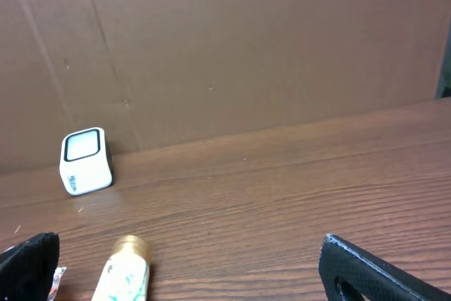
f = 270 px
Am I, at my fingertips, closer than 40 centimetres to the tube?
Yes.

